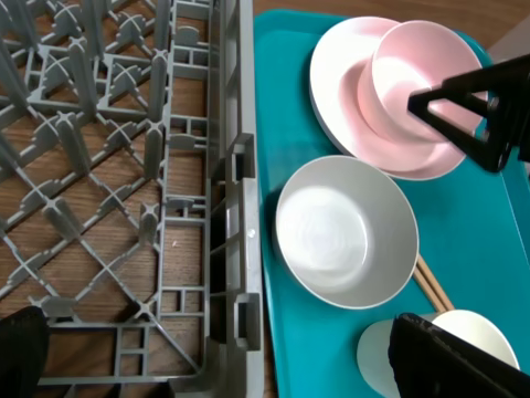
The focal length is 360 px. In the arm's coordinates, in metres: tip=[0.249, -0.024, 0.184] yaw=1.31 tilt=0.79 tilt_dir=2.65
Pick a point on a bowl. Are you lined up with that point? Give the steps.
Bowl: pixel (346, 230)
Where the gripper would land if lowered vertically: (164, 317)
Offset right in the image ~ 0.157 m
Offset up in the image ~ 0.074 m
Image right, in the arm's axes = (cos(yaw), sin(yaw)) = (cos(1.31), sin(1.31)) = (0.258, 0.966)
Image up, in the arm's axes = (-sin(yaw), cos(yaw)) = (-0.966, 0.258)
Move = offset right * image right + offset up * image up = 0.157 * (0.258, 0.966) + 0.074 * (-0.966, 0.258) = (-0.031, 0.171) m
Target = tip + move = (0.249, -0.024) + (-0.031, 0.171) = (0.218, 0.147) m
Length of the move = sqrt((-0.031)**2 + 0.171**2) = 0.174 m
Lined up (within 0.02 m)? 0.174 >= 0.02, so no
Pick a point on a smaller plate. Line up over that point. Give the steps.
Smaller plate: pixel (338, 74)
Where the gripper would land if lowered vertically: (164, 317)
Offset right in the image ~ 0.166 m
Offset up in the image ~ 0.240 m
Image right, in the arm's axes = (cos(yaw), sin(yaw)) = (cos(1.31), sin(1.31)) = (0.258, 0.966)
Image up, in the arm's axes = (-sin(yaw), cos(yaw)) = (-0.966, 0.258)
Move = offset right * image right + offset up * image up = 0.166 * (0.258, 0.966) + 0.240 * (-0.966, 0.258) = (-0.189, 0.222) m
Target = tip + move = (0.249, -0.024) + (-0.189, 0.222) = (0.060, 0.198) m
Length of the move = sqrt((-0.189)**2 + 0.222**2) = 0.292 m
Lined up before moving (within 0.02 m)? 0.292 >= 0.02, so no
